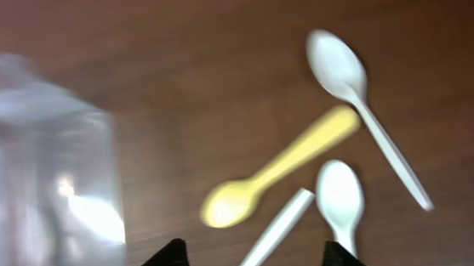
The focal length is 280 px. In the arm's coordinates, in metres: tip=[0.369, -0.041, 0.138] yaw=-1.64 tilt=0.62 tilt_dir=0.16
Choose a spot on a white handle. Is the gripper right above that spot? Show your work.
White handle: at (288, 217)
Where the gripper would land: (282, 221)
Gap right in the picture ≈ 0.005 m
Gap up in the picture ≈ 0.004 m
Picture right, in the arm's axes = (cos(yaw), sin(yaw)) = (cos(-1.64), sin(-1.64)) = (-0.069, -0.998)
Picture up, in the arm's axes = (-sin(yaw), cos(yaw)) = (0.998, -0.069)
Move = gap right × picture right + gap up × picture up = 0.005 × (-0.069, -0.998) + 0.004 × (0.998, -0.069) = (0.004, -0.005) m
Goal = tip + move = (0.369, -0.041) + (0.004, -0.005) = (0.373, -0.046) m
Length of the move = √(0.004² + (-0.005)²) = 0.006 m
Lined up (within 0.02 m)? 0.006 < 0.02, so yes
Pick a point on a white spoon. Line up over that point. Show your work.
White spoon: at (335, 64)
Where the gripper would land: (282, 221)
Gap right in the picture ≈ 0.048 m
Gap up in the picture ≈ 0.134 m
Picture right, in the arm's axes = (cos(yaw), sin(yaw)) = (cos(-1.64), sin(-1.64)) = (-0.069, -0.998)
Picture up, in the arm's axes = (-sin(yaw), cos(yaw)) = (0.998, -0.069)
Move = gap right × picture right + gap up × picture up = 0.048 × (-0.069, -0.998) + 0.134 × (0.998, -0.069) = (0.130, -0.057) m
Goal = tip + move = (0.369, -0.041) + (0.130, -0.057) = (0.499, -0.098) m
Length of the move = √(0.130² + (-0.057)²) = 0.142 m
Lined up before the move (within 0.02 m)? 0.142 ≥ 0.02, so no
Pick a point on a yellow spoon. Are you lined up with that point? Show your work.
Yellow spoon: at (231, 200)
Where the gripper would land: (282, 221)
Gap right in the picture ≈ -0.042 m
Gap up in the picture ≈ 0.017 m
Picture right, in the arm's axes = (cos(yaw), sin(yaw)) = (cos(-1.64), sin(-1.64)) = (-0.069, -0.998)
Picture up, in the arm's axes = (-sin(yaw), cos(yaw)) = (0.998, -0.069)
Move = gap right × picture right + gap up × picture up = -0.042 × (-0.069, -0.998) + 0.017 × (0.998, -0.069) = (0.020, 0.041) m
Goal = tip + move = (0.369, -0.041) + (0.020, 0.041) = (0.389, 0.000) m
Length of the move = √(0.020² + 0.041²) = 0.046 m
Lined up (within 0.02 m)? 0.046 ≥ 0.02, so no
